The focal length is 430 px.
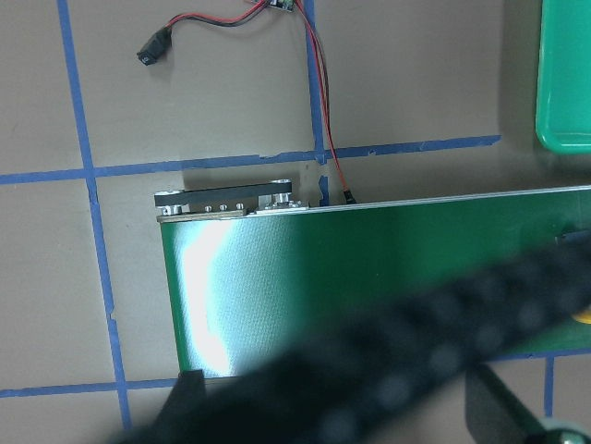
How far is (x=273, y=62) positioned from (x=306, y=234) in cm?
17.8

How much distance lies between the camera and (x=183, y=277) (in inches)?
15.25

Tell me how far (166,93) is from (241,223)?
0.161 metres

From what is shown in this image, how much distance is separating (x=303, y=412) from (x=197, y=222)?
0.263 m

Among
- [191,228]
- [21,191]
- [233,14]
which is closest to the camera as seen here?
[191,228]

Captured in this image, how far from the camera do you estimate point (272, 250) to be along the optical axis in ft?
1.259

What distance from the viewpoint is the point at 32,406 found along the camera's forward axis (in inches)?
19.05

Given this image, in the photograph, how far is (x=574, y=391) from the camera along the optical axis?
48.1 centimetres

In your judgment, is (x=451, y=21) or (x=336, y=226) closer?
(x=336, y=226)

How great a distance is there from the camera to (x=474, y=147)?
439 mm

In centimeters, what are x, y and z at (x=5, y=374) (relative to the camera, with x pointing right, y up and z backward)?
(-32.8, -16.8, -47.7)

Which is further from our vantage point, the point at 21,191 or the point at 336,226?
the point at 21,191

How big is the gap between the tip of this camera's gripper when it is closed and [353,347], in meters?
0.014

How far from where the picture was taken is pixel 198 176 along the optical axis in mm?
442

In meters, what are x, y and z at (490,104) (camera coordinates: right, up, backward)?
(0.194, 0.121, -0.432)

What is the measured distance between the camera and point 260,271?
0.387m

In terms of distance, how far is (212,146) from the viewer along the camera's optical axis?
1.436 ft

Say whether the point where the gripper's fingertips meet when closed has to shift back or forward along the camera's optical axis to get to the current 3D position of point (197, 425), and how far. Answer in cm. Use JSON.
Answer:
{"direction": "back", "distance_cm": 2.5}

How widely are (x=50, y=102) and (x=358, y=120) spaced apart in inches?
12.27

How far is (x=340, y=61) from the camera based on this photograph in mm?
425

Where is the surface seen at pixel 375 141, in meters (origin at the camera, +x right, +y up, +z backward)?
(0.079, 0.083, -0.438)

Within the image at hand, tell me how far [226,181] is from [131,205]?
0.338 ft

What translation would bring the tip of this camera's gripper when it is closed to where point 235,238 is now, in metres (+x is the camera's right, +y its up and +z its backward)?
(-0.069, 0.045, -0.222)

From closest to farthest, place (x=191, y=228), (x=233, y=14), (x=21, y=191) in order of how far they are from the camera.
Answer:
1. (x=191, y=228)
2. (x=233, y=14)
3. (x=21, y=191)

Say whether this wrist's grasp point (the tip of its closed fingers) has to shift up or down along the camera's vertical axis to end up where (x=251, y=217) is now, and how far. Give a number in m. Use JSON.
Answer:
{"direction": "up", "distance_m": 0.063}
